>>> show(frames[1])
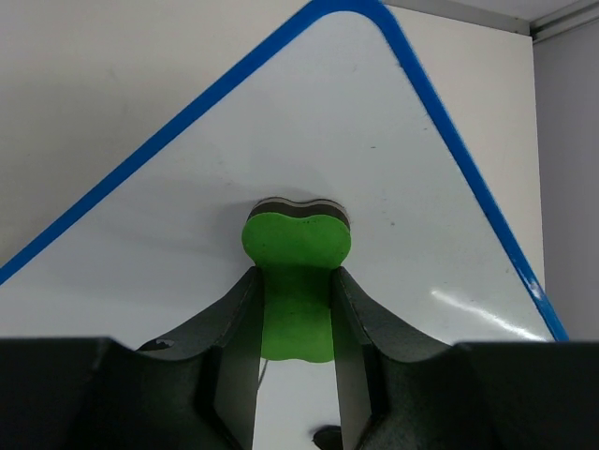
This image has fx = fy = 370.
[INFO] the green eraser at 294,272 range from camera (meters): 0.132
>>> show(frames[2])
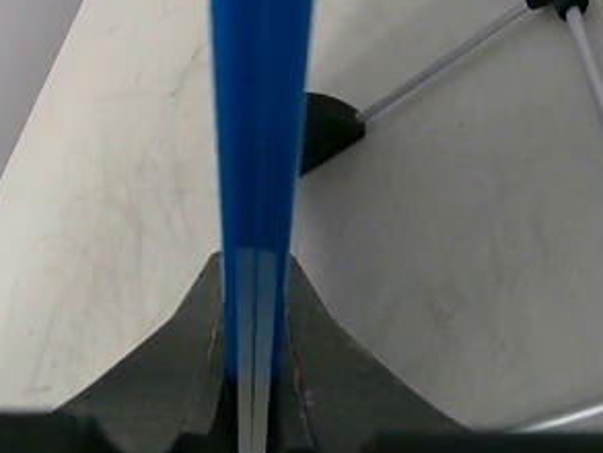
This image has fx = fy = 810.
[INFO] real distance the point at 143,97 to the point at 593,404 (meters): 0.385
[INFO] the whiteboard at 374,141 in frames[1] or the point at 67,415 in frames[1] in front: point at 67,415 in frames[1]
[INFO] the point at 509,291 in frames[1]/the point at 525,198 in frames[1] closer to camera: point at 509,291 in frames[1]
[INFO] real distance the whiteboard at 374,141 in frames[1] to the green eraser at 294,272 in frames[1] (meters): 0.055
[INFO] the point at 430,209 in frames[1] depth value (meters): 0.143
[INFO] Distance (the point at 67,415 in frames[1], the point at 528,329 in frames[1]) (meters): 0.193
